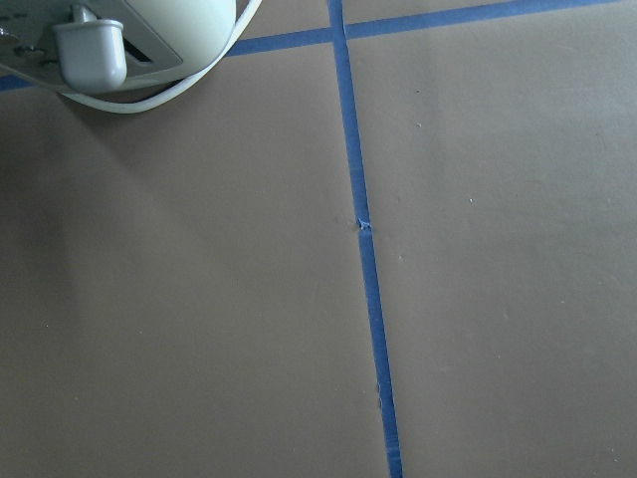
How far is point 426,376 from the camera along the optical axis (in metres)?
0.337

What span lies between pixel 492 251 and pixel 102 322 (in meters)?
0.286

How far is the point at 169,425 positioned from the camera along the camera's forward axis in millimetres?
342

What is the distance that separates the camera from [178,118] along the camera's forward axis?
0.325m

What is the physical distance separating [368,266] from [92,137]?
0.709 feet

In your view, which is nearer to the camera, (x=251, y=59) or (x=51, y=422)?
(x=251, y=59)

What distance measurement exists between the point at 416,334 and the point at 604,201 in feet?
0.532

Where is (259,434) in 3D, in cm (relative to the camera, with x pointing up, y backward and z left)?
(-14.2, -34.2, 4.4)

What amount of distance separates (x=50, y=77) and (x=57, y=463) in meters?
0.277

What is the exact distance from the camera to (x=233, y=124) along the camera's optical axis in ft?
1.068

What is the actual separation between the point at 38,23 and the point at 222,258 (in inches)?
7.13

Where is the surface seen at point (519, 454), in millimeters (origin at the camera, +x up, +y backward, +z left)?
(-157, -340, -147)

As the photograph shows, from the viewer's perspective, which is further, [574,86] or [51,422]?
[51,422]

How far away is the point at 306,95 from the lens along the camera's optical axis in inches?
12.73

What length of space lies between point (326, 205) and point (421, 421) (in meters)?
0.172

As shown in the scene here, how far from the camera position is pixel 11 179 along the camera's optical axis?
0.330 m

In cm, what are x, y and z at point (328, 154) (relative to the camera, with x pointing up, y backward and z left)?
(6.1, -32.6, -0.7)

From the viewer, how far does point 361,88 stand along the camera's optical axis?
1.058 feet

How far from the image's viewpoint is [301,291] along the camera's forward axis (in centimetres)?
33.4

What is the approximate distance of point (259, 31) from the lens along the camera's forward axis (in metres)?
0.321
